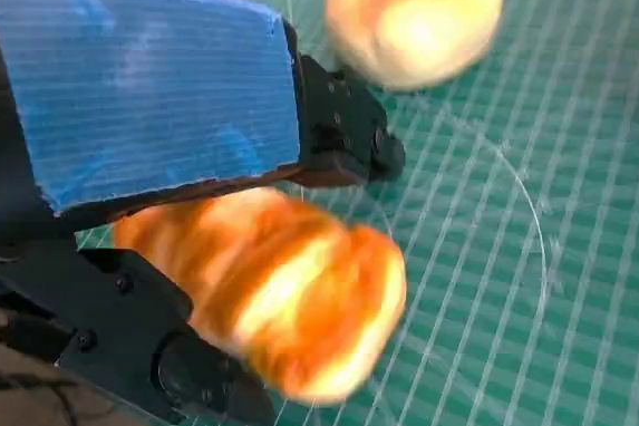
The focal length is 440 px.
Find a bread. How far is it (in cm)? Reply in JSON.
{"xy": [409, 34], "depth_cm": 17.8}
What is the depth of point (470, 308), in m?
0.152
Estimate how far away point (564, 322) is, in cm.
14.0
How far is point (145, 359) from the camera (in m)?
0.085
